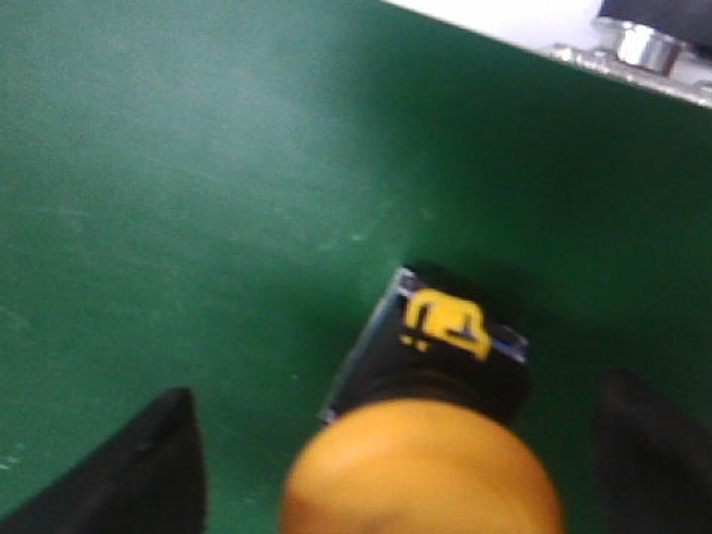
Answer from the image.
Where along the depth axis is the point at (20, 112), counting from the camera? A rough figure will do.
The point at (20, 112) sits 16 centimetres from the camera.
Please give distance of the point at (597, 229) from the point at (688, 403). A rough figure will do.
The Euclidean distance from the point at (597, 229) to the point at (688, 403) measures 4 centimetres.
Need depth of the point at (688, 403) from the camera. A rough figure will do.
The estimated depth of the point at (688, 403) from the camera is 16 centimetres.
